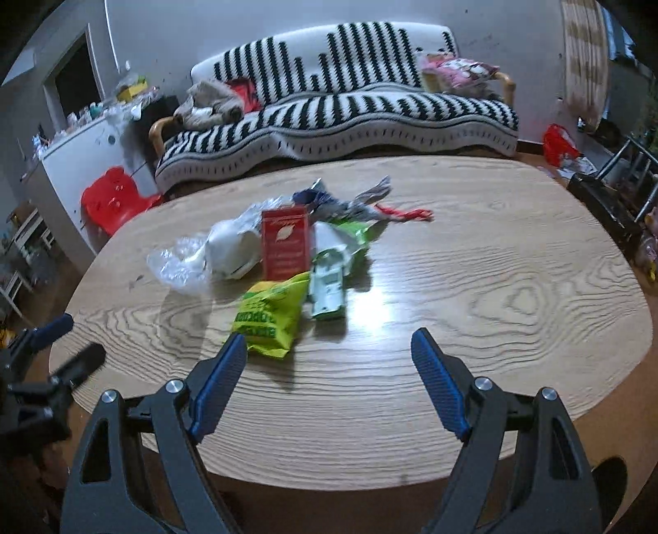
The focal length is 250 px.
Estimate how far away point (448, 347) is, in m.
0.206
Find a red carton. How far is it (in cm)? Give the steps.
Position in the image: (286, 230)
Edge pixels: (262, 244), (310, 242)
Span in the image = √((310 - 262)² + (244 - 242)²) = 48 px
True span ≈ 5.5 cm
Depth = focal length × true span / span in the image = 250 × 5.5 / 48 = 28.6 cm
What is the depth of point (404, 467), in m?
0.143
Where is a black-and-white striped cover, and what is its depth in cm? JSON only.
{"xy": [362, 95], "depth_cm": 88.8}
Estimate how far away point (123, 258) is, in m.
0.415
